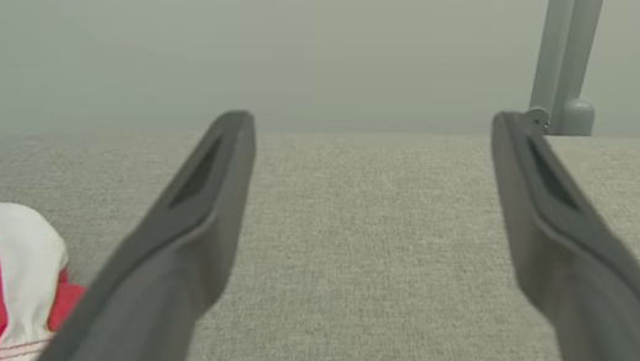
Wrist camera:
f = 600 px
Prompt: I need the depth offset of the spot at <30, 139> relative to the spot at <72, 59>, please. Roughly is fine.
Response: approx. -267mm

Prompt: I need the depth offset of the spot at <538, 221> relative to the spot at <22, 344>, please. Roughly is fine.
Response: approx. -146mm

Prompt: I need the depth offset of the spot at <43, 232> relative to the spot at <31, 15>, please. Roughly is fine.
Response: approx. -383mm

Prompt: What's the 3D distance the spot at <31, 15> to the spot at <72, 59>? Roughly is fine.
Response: approx. 65mm

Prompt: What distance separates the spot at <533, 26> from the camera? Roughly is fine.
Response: approx. 659mm

